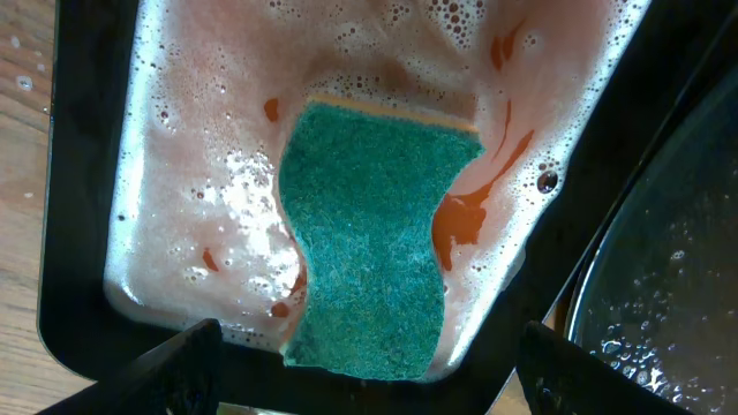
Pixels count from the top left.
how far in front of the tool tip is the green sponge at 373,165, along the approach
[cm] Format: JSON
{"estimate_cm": 6.1}
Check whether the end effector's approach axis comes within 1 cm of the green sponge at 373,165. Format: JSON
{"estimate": false}
